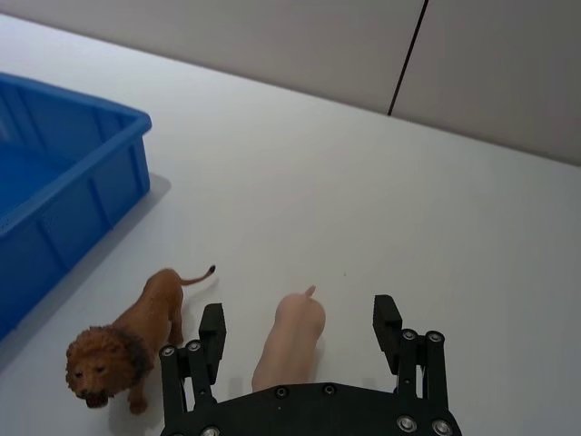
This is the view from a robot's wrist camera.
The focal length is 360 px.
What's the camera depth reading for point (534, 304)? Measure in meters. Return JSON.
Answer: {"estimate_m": 0.283}
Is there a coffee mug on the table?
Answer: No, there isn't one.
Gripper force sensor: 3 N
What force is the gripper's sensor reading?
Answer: The gripper's force sensor reads 3 N.
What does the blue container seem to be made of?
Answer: It seems to be made of plastic.
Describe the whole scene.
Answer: A black two-fingered gripper reaches over a white surface, with a pinkish toy animal between its fingers. A brown toy lion stands to the left, near a blue plastic bin. A pale wall or panel with a dark vertical seam is in the background.
